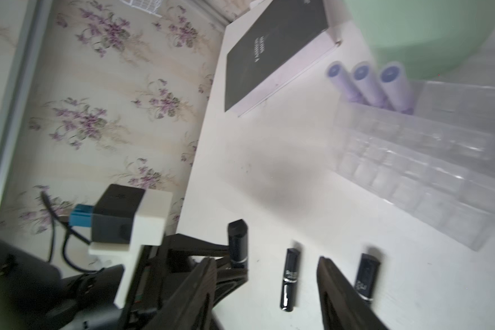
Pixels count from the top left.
1. How far is the organizer near (x=451, y=172) in front of your fingers, counting only the direction they point?
9.6 centimeters
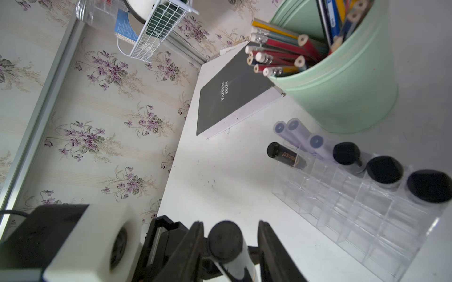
2. How far is the mint-green cup near (x=346, y=90) in front of your fingers, counting only the direction they point?
8.9 centimeters
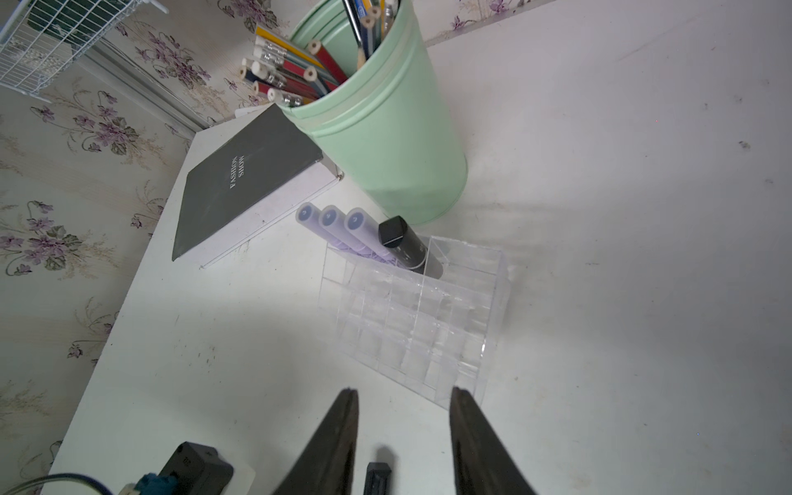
3. How far is the grey book near (x=268, y=170) in front of your fingers, counting only the direction they point?
30.0 centimeters
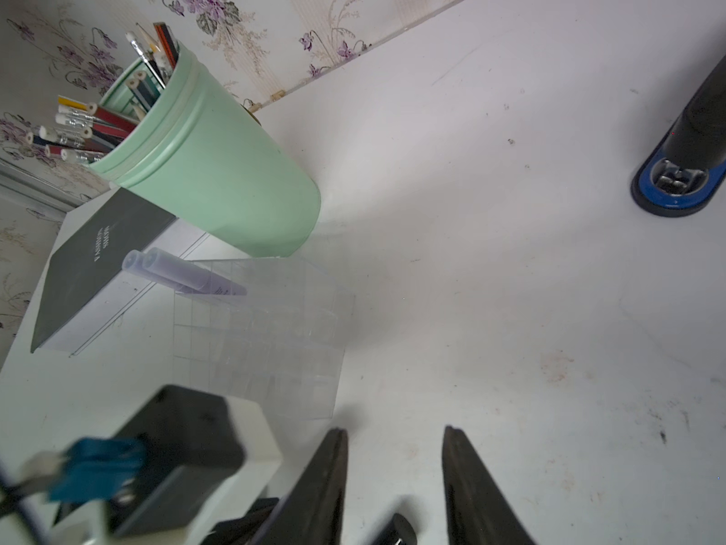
4. How far is the mint-green pencil cup near (x=200, y=160) in front of your fingers, counting only the direction they point?
16.4 centimeters
